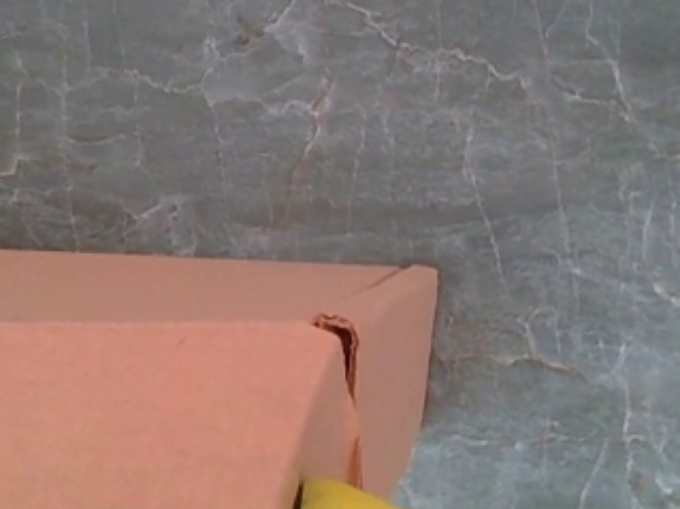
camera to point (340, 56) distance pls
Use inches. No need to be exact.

Depth: 8 in.

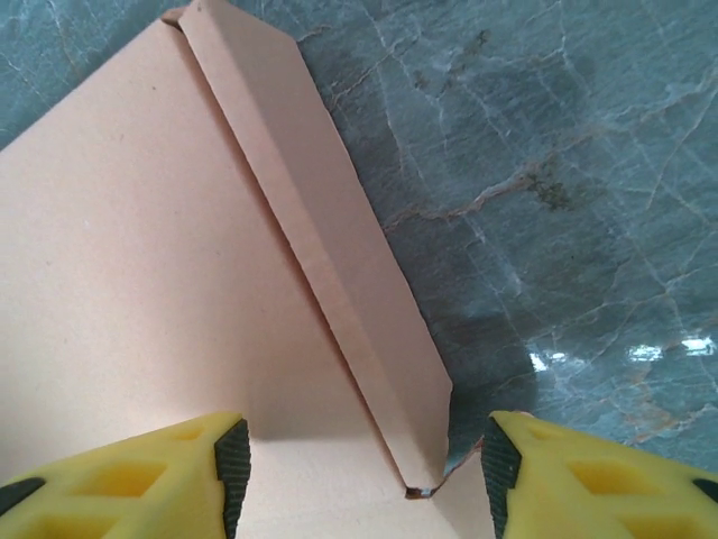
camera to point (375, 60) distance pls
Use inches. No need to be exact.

Depth: 4 in.

